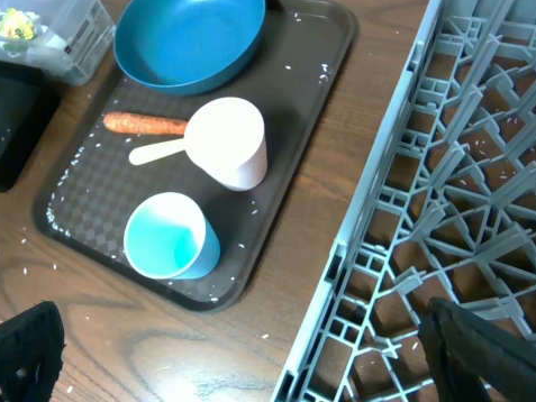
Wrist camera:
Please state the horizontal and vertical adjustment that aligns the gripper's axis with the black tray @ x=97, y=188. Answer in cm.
17.5 cm left; 10.7 cm down
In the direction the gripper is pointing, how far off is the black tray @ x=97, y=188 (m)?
0.349 m
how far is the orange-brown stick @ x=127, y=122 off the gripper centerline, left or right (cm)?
13.5 cm left
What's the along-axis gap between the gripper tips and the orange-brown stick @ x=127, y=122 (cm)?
37.4 cm
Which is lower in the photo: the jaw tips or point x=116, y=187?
the jaw tips
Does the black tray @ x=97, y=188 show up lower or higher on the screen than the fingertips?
higher
